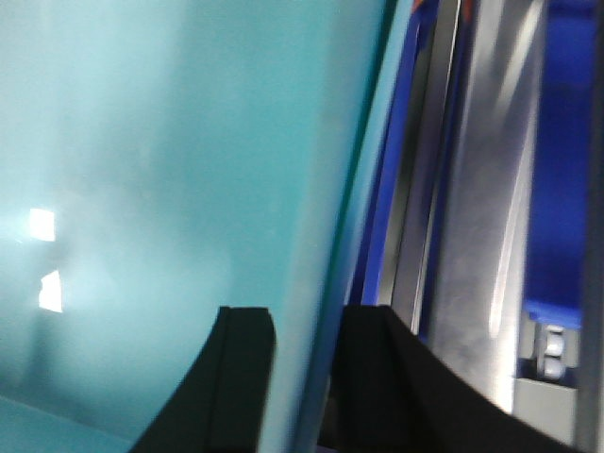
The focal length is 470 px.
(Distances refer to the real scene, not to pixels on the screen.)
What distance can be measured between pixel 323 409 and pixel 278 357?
0.052 feet

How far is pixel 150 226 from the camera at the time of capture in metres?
0.183

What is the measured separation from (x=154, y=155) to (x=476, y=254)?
0.454 ft

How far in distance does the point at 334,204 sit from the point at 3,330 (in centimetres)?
14.6

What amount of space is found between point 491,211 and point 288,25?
0.380 feet

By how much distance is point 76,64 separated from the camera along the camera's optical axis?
0.192m

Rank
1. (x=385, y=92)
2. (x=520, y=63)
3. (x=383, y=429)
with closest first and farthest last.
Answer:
(x=383, y=429)
(x=385, y=92)
(x=520, y=63)

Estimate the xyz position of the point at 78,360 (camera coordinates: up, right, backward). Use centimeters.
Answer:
(-5.7, -8.5, -18.0)

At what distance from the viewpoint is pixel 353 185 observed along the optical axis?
0.136 m

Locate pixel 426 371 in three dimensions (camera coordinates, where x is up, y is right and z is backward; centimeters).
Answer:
(-2.9, 2.2, -8.4)

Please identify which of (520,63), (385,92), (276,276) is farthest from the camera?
(520,63)

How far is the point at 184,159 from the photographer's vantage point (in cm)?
18.3

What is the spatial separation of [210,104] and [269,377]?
4.93 inches

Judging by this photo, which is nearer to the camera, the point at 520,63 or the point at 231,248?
the point at 231,248

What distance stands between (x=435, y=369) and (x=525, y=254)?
0.135m

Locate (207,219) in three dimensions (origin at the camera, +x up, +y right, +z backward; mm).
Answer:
(-3, -36, -180)

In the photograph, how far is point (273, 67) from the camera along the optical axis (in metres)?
0.179

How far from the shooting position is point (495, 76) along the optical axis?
0.226 meters

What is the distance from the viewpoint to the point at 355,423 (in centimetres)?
7.8

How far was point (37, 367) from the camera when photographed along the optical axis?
18.5 cm

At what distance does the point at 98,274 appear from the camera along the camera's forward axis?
183 mm

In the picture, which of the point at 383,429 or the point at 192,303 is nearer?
the point at 383,429

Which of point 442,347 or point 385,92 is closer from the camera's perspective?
point 385,92
